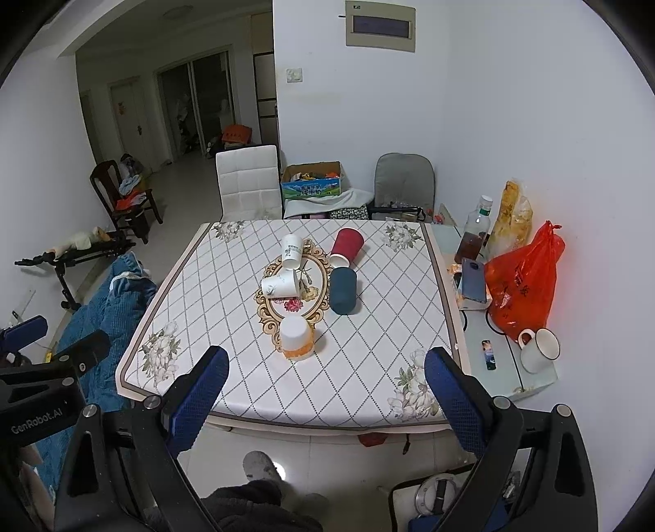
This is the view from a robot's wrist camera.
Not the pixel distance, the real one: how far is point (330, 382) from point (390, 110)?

53.4 inches

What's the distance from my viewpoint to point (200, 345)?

20.8 inches

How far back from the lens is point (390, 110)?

45.1 inches

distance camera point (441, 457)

32.5 inches

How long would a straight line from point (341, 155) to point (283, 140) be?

14.0 inches

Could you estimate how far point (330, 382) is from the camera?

18.8 inches

